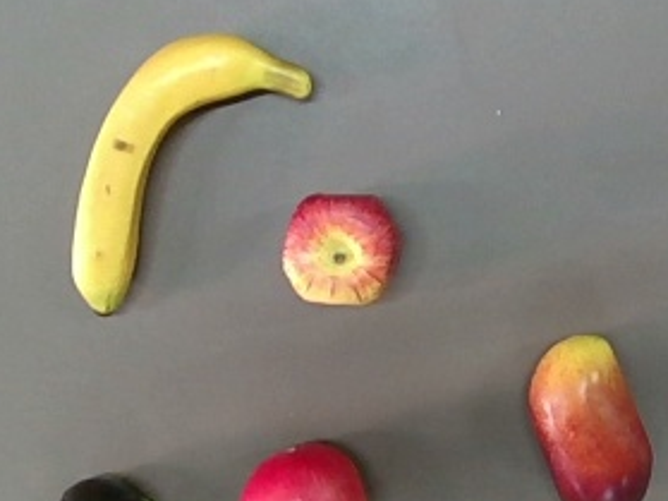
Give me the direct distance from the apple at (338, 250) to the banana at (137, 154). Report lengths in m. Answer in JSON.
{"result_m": 0.127}
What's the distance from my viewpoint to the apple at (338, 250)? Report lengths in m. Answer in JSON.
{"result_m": 0.517}
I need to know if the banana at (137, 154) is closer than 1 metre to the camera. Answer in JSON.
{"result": true}
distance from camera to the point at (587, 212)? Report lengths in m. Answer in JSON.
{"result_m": 0.555}
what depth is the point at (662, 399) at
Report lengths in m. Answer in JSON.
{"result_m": 0.570}
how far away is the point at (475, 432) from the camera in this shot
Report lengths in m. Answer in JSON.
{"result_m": 0.588}
